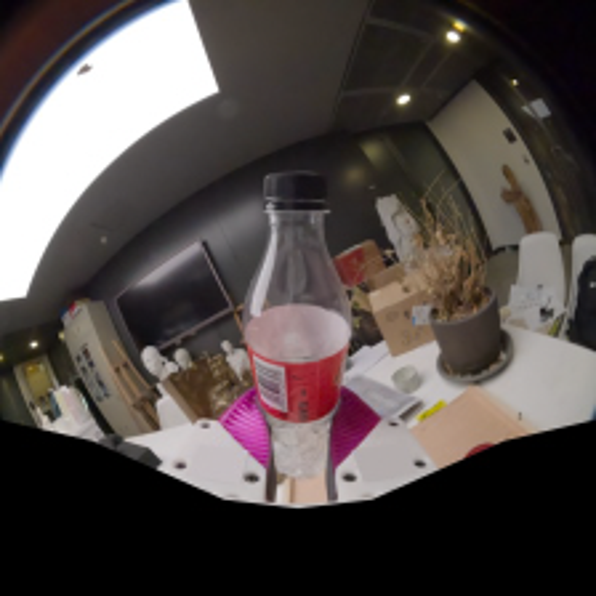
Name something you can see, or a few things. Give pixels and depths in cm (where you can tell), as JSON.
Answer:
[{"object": "potted dry plant", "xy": [466, 307], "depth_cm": 48.7}, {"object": "white table", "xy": [546, 381]}, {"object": "clear plastic bottle", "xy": [296, 315]}, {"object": "dark screen", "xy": [182, 288], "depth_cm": 238.8}, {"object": "bright ceiling panel", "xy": [94, 107]}]

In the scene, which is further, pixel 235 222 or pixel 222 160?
pixel 235 222

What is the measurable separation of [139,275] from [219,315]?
123.9 cm

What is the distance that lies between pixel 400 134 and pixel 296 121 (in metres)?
1.96

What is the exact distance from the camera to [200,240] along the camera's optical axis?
7.801 ft

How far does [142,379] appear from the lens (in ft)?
7.94

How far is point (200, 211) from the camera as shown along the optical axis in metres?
2.41

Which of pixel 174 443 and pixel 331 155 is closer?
pixel 174 443

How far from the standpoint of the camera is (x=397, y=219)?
6.690 ft

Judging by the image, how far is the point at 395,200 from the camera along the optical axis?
2079 millimetres

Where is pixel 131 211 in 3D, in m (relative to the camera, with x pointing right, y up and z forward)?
(-1.801, 0.915, 1.873)

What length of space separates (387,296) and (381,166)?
2.72 metres

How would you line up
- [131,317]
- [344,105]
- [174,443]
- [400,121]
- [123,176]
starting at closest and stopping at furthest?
[174,443] < [123,176] < [344,105] < [131,317] < [400,121]

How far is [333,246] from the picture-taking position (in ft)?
8.27

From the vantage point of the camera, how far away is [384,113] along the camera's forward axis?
2.26 meters

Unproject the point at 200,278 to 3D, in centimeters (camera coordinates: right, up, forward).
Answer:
(-108.3, 20.5, 239.4)

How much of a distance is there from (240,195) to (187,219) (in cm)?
69.3

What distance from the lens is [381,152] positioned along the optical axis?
2.71 meters
